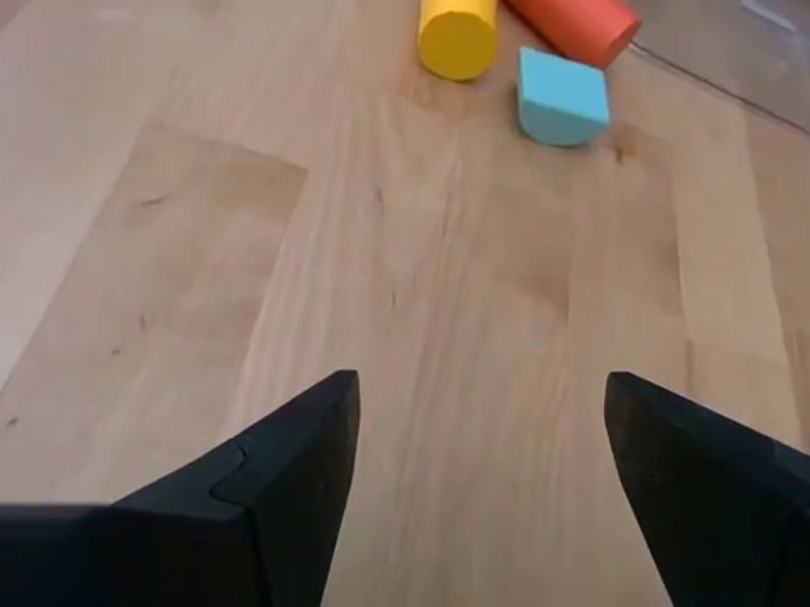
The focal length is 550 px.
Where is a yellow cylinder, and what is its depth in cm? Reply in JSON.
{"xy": [458, 32], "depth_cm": 19.2}
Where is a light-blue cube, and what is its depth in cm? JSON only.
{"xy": [564, 110], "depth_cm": 19.8}
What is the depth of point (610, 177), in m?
0.216
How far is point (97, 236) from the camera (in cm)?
14.2
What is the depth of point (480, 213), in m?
0.187
